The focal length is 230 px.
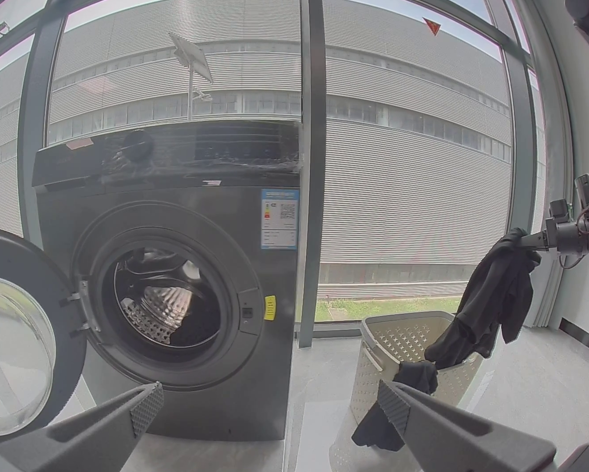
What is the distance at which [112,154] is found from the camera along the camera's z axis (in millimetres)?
348

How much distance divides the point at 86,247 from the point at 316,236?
0.802 metres

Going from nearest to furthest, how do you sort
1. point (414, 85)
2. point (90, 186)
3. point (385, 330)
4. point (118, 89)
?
point (90, 186) → point (385, 330) → point (118, 89) → point (414, 85)

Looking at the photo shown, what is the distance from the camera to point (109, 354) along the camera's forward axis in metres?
0.415

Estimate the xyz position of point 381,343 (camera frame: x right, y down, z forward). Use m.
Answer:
(0.302, 0.355, 0.712)

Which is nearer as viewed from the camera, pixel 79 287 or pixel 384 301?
pixel 79 287

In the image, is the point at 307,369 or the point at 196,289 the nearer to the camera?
the point at 196,289

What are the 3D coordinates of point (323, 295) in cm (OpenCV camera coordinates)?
(15.3, 30.7, 117.4)

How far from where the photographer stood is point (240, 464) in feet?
1.437

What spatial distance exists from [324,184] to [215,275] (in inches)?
25.84

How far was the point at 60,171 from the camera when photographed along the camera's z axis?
0.326 metres

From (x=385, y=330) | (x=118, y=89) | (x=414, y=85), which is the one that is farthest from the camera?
(x=414, y=85)

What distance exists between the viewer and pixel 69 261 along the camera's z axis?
364 mm

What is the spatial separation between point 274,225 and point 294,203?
54 millimetres

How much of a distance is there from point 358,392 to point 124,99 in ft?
5.246

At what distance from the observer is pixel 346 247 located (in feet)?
3.758

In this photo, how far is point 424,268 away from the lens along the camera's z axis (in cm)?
125.2

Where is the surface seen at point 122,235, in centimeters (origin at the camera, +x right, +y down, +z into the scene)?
(-34.0, -1.1, 38.5)

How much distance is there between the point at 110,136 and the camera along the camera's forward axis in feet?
1.145

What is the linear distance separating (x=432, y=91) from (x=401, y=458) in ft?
5.276

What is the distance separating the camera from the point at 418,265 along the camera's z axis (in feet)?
4.070

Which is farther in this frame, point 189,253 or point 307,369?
point 307,369

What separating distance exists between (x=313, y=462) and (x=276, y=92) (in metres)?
1.404
